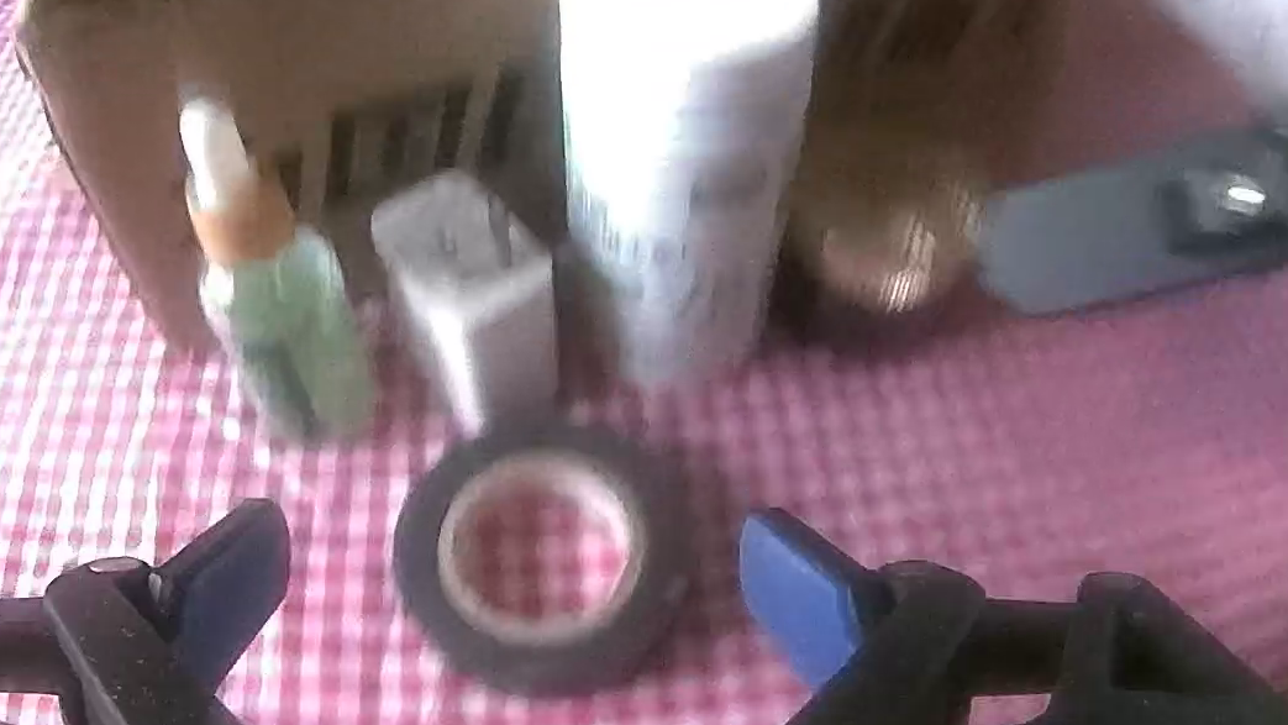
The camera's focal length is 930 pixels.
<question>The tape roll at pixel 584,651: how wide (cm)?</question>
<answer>6.1</answer>
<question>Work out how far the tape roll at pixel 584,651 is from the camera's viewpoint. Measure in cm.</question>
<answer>17.5</answer>
